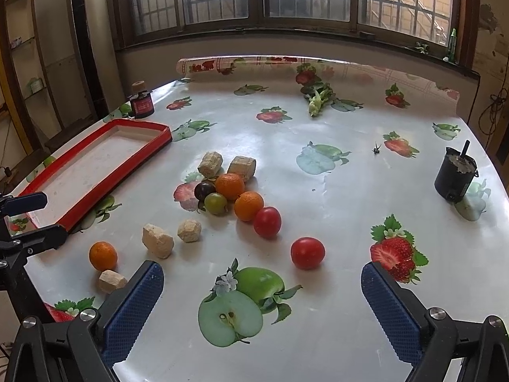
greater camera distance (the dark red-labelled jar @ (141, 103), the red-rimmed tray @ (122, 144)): dark red-labelled jar
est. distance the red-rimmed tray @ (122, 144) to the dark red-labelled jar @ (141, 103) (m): 0.15
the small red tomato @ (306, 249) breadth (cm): 3
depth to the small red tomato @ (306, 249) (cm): 23
